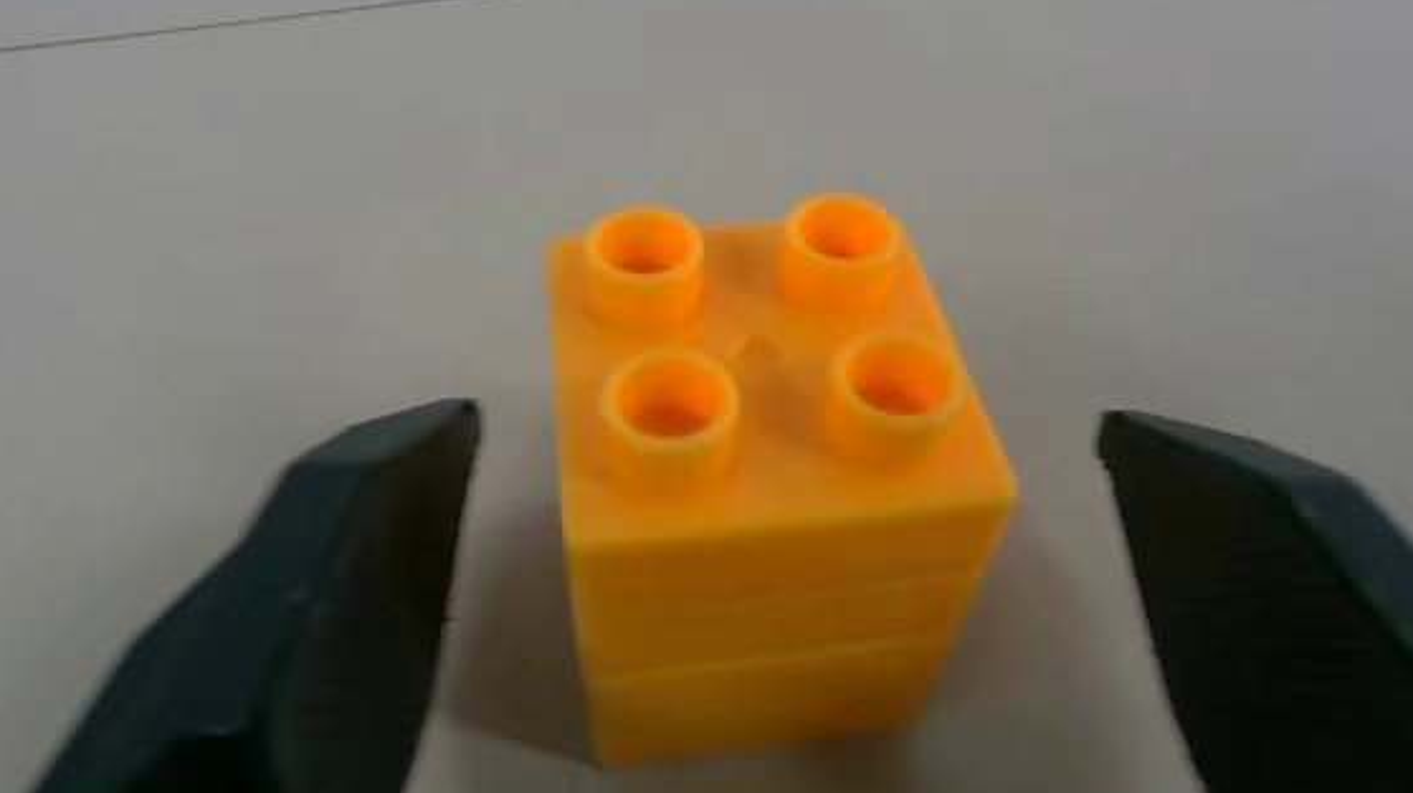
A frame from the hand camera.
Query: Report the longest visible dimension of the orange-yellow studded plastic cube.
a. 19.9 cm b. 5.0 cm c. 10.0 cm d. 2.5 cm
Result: b
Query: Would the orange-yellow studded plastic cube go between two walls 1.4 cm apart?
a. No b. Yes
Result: a
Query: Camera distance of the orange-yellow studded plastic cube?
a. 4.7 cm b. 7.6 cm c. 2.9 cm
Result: b
